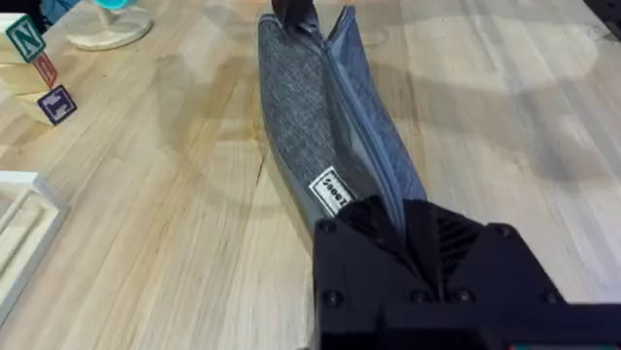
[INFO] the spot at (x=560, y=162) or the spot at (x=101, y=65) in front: The spot at (x=560, y=162)
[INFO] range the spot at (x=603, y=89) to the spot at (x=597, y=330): 36 cm
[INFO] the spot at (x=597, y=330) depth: 9 cm
